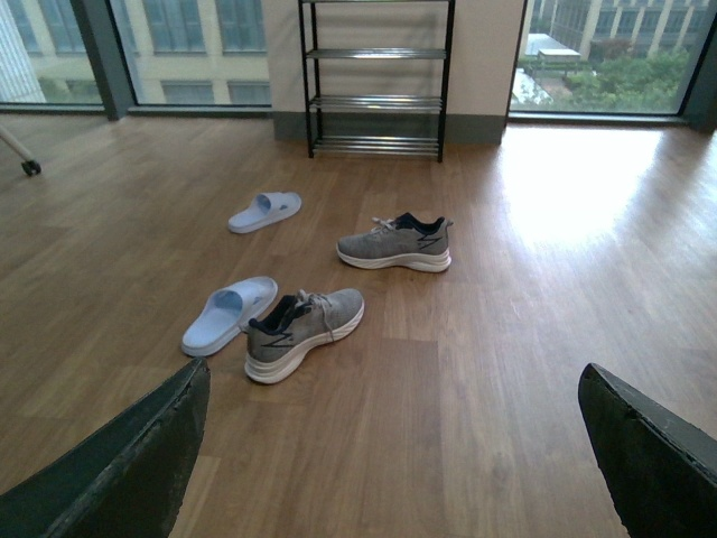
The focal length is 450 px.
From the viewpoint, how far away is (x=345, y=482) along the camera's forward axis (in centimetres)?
62.1

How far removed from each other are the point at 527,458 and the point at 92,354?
77.8cm

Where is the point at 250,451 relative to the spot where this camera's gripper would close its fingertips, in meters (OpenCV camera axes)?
(-0.170, 0.241, 0.563)

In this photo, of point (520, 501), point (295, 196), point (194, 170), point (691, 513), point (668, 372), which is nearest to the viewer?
point (691, 513)

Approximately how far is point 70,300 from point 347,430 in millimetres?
703

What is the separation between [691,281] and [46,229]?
169.5 centimetres

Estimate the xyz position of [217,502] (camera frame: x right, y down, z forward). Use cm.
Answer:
(-18.9, 30.7, 59.5)

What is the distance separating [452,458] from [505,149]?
1542 mm

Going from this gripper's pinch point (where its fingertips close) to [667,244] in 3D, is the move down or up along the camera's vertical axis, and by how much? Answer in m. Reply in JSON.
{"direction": "up", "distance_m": 0.102}

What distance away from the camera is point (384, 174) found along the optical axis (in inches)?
64.09

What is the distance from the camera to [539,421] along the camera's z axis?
0.703 metres

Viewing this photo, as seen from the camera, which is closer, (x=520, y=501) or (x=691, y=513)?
(x=691, y=513)

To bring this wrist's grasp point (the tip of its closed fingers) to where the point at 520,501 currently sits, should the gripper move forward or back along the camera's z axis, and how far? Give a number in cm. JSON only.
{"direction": "forward", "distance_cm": 49.4}

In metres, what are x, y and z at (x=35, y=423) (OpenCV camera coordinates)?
(-0.512, 0.236, 0.699)

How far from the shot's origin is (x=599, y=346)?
2.769 feet

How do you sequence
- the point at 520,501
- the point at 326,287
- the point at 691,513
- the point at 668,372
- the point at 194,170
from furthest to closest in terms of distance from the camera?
the point at 194,170 → the point at 326,287 → the point at 668,372 → the point at 520,501 → the point at 691,513

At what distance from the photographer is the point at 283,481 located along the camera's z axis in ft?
2.044

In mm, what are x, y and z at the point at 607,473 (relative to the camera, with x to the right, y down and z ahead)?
(50, 40, 89)

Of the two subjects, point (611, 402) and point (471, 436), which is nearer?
point (611, 402)

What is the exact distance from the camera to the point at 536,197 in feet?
4.747

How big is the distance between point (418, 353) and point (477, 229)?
55.1 cm

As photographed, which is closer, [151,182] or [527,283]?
[527,283]

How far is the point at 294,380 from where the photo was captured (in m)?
0.775

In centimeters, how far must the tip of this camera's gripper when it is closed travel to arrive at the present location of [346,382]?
69.5

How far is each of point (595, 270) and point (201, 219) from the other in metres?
1.076

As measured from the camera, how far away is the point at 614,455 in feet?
0.284

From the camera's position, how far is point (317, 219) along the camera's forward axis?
4.293ft
